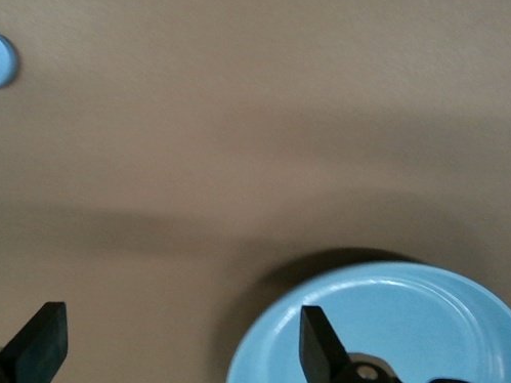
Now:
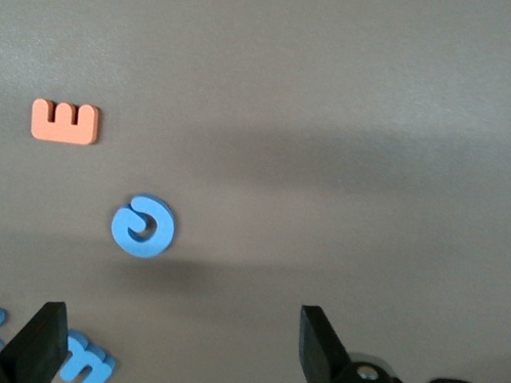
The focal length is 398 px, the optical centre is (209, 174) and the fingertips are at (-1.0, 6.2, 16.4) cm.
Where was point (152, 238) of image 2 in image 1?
out of view
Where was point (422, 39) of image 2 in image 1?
out of view
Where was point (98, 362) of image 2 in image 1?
out of view
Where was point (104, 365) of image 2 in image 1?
out of view
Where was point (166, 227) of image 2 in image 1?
[4, 60]
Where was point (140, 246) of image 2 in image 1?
out of view
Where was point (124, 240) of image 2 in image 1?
out of view
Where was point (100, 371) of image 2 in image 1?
out of view
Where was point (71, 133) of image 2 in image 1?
out of view
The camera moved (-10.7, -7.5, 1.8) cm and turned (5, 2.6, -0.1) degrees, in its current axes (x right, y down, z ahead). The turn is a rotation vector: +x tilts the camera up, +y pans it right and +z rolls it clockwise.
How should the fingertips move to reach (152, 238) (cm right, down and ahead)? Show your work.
Same point in image 1: out of view, so can't triangulate
Depth by eye ≈ 20.9 cm
Right of the camera = (x − centre x) × depth ÷ focal length = (152 − 209) × 20.9 ÷ 398 = -3.0 cm
Down from the camera = (y − centre y) × depth ÷ focal length = (238 − 174) × 20.9 ÷ 398 = 3.4 cm
From the fingertips = (right, down, depth) − fingertips = (-3.0, 3.4, 20.9) − (-1.0, 6.2, 16.4) = (-2.0, -2.8, 4.5) cm
Would the fingertips close on that exact spot? no
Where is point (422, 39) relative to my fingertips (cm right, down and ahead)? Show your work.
Same point in image 1: out of view, so can't triangulate
Depth by eye ≈ 20.3 cm
Right of the camera ≈ 11.0 cm
Down from the camera ≈ -7.0 cm
From the fingertips = (right, down, depth) − fingertips = (11.0, -7.0, 20.3) − (-1.0, 6.2, 16.4) = (12.0, -13.2, 3.9) cm
Would the fingertips close on that exact spot? no
